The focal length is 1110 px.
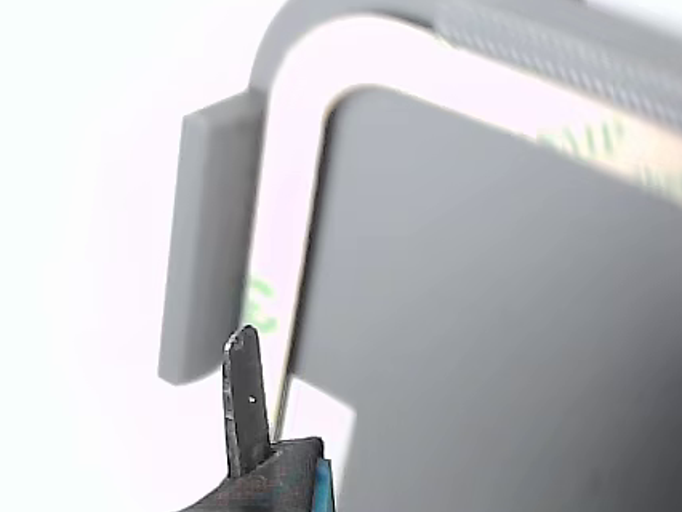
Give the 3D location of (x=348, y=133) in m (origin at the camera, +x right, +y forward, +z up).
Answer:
(0.001, 0.205, 0.023)

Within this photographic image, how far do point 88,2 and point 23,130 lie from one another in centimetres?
4.8

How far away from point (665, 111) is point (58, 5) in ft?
0.613

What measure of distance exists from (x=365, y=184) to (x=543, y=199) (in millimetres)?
36

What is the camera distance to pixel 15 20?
298 millimetres

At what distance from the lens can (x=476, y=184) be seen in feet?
0.635

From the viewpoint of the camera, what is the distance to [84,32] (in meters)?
0.287

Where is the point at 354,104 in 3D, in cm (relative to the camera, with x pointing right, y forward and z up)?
(0.2, 20.1, 2.8)

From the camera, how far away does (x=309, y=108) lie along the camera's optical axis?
20.2cm

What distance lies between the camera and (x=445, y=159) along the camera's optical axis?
0.195 meters

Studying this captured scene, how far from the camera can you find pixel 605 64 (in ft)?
0.539

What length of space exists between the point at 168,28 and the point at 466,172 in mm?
112

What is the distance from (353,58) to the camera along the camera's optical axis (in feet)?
0.634

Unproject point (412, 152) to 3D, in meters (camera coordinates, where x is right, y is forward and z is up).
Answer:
(0.013, 0.200, 0.019)

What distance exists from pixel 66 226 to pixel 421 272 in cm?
14.2

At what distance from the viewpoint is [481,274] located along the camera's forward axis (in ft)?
0.660

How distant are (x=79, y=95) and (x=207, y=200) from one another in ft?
0.336

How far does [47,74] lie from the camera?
11.75 inches
